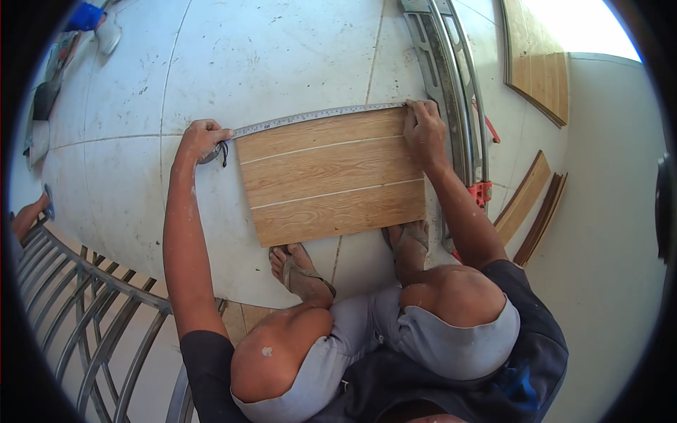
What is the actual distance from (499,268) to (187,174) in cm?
54.3

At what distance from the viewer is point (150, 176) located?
1.386 feet

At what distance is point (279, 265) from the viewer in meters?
0.518

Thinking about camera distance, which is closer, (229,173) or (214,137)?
(214,137)

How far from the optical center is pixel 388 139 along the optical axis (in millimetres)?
449

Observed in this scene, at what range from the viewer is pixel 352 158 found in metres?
0.451

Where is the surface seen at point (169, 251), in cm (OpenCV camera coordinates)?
(-27.4, 6.7, 25.8)

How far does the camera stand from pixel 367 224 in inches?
19.54

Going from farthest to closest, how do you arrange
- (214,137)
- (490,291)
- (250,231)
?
1. (250,231)
2. (214,137)
3. (490,291)

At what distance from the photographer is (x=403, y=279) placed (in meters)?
0.527

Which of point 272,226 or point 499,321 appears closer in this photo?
point 499,321

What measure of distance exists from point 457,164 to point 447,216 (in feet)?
0.562

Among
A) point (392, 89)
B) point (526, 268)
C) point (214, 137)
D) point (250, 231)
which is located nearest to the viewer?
point (214, 137)

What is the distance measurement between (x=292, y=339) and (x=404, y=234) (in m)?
0.376

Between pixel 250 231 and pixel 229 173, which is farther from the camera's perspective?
pixel 250 231

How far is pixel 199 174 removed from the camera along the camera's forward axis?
0.447 metres

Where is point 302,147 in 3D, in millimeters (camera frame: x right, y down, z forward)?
(-83, -130, 437)

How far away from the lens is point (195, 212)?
31.4 centimetres

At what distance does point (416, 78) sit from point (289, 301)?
70.7cm

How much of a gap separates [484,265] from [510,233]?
18.34 inches

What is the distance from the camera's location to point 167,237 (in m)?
0.265

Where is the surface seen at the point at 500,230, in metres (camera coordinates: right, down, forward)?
(0.525, 0.068, 0.580)

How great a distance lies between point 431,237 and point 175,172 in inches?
24.80
